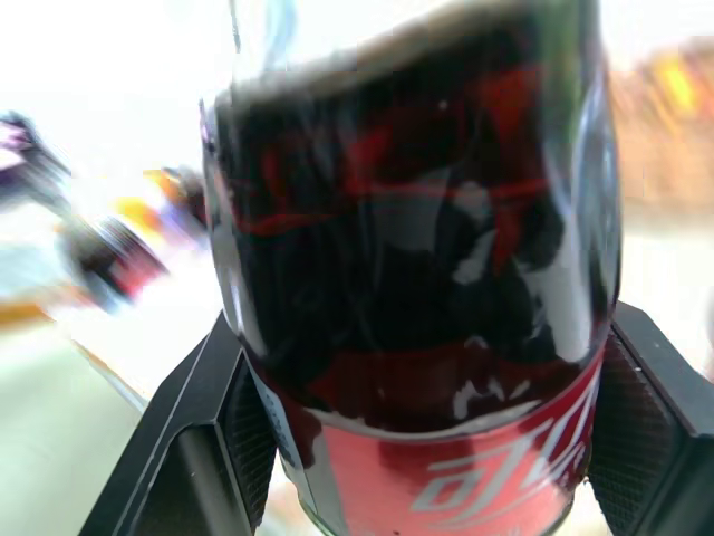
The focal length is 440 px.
### Find the distance between the point at (x=697, y=394) and the point at (x=261, y=491). [millimetres]
63 mm

### Report the depth value at the point at (x=145, y=439). [millimetres]
57 mm

### Not the pixel distance, the real one: how far is the point at (x=512, y=469) from the point at (x=615, y=489)? [millimetres]
20 mm

### How far does the camera sit from the point at (x=615, y=489)? [millimetres]
65 mm

